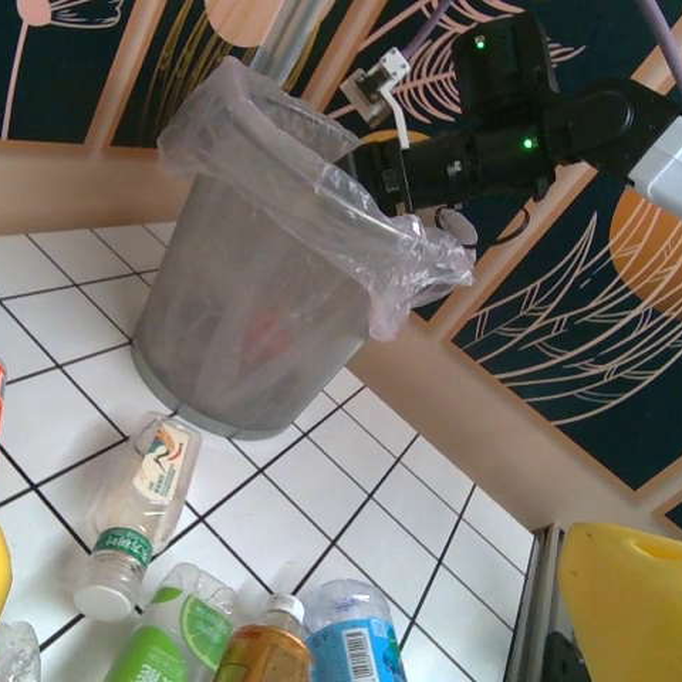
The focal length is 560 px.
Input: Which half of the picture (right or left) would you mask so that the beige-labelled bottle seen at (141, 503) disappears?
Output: Left.
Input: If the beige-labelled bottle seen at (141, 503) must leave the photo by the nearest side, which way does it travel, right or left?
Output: Left.
